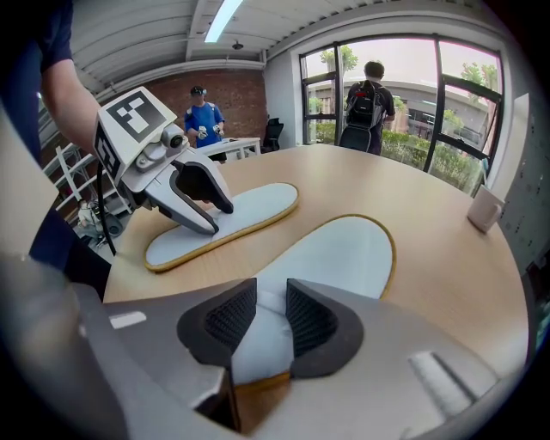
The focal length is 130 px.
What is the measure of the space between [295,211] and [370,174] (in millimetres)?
297

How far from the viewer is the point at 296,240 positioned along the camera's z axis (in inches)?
6.06

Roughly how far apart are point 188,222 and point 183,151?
94 mm

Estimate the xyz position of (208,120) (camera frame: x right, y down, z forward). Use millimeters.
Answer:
(-876, -1251, 1376)

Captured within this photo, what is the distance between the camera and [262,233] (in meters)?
0.168

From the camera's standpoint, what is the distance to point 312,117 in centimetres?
240.0

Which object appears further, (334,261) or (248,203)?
(248,203)

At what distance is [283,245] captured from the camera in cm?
14.9

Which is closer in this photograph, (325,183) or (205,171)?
(205,171)

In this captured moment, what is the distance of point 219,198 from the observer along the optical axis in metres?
0.178

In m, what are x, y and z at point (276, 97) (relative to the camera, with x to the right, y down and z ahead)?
(0.048, -2.862, 2.496)

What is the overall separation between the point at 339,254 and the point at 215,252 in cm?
14.1

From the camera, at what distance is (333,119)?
6.904ft

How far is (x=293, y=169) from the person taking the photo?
0.366 meters

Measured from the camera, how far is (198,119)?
1303 millimetres

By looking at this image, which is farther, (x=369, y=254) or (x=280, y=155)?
(x=280, y=155)

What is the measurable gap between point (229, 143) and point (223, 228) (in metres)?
1.433

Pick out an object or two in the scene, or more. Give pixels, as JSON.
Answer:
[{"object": "mug", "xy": [483, 209]}]
